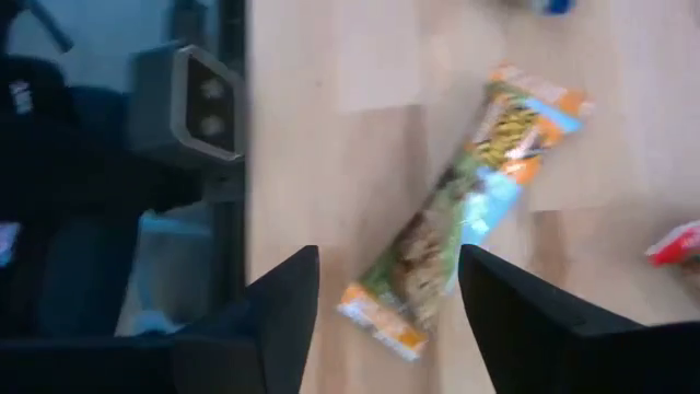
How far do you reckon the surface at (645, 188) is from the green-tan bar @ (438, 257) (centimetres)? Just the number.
9.5

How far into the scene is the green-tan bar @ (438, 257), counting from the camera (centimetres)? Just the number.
15.4

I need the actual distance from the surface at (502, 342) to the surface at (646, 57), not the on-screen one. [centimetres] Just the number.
15.8

